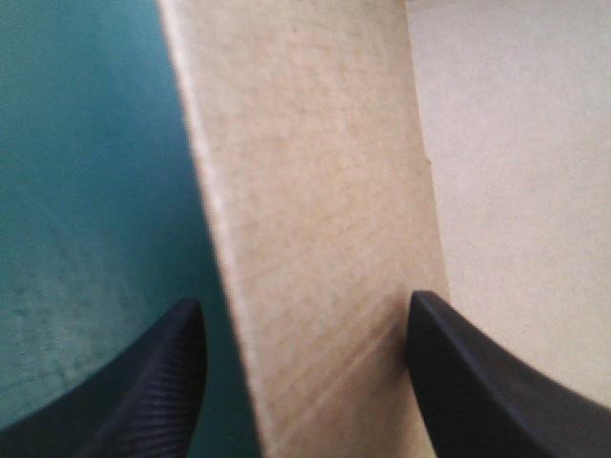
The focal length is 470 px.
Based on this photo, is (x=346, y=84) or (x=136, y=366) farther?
(x=346, y=84)

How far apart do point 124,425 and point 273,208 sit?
0.136ft

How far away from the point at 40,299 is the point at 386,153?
138 millimetres

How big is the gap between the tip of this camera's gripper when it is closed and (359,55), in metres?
0.073

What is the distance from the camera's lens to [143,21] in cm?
17.2

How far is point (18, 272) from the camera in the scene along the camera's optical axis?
17.6 centimetres

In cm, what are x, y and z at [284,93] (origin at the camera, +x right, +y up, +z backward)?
(-0.3, 2.2, -9.4)

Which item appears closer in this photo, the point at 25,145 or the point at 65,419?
the point at 65,419

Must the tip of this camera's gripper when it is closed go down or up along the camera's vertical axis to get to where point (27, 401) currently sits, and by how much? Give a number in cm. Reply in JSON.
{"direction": "down", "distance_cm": 4.2}

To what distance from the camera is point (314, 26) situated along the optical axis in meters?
0.107

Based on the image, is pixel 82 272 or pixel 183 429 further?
pixel 82 272

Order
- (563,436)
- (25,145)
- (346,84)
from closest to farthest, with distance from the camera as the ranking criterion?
1. (563,436)
2. (346,84)
3. (25,145)

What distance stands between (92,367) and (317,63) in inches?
5.73

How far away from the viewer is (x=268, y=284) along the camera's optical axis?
83 mm

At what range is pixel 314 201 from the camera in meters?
0.099

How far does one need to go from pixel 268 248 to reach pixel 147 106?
4.47 inches

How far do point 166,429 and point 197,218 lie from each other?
0.324 feet

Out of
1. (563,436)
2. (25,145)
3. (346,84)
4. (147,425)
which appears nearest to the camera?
(563,436)

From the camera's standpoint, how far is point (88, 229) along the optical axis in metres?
0.177

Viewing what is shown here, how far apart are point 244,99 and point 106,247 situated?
0.120m

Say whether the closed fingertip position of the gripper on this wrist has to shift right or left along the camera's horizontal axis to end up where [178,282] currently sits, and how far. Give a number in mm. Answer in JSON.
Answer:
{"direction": "left", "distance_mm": 49}

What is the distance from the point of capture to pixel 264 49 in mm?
89

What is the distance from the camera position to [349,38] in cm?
12.2

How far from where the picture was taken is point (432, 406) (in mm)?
101

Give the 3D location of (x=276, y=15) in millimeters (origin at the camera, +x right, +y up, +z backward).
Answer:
(-5, 37, -93)

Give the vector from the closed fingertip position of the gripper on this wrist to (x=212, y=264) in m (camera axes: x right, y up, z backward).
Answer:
(-0.036, 0.009, -0.062)

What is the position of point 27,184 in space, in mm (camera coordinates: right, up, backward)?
(-100, 8, -174)
